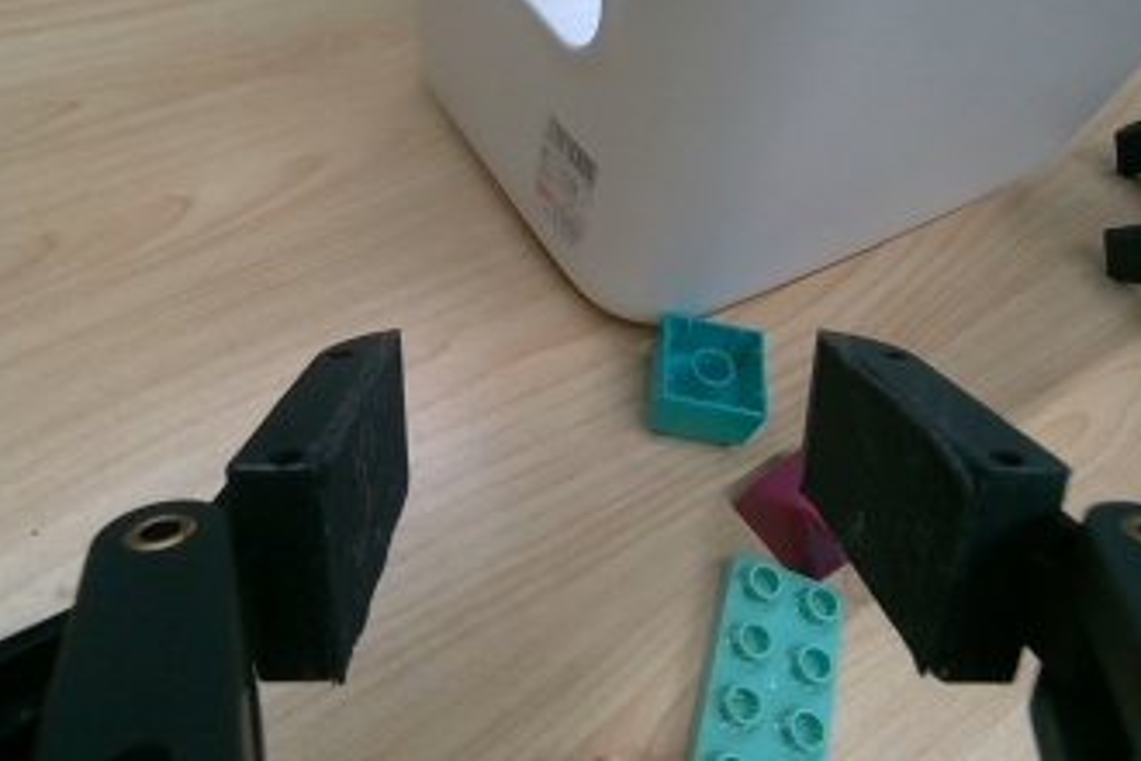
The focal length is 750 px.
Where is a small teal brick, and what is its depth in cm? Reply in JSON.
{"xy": [762, 717], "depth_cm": 18.1}
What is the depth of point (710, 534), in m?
0.218
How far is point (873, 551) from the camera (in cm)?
8.7
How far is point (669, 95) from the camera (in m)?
0.172
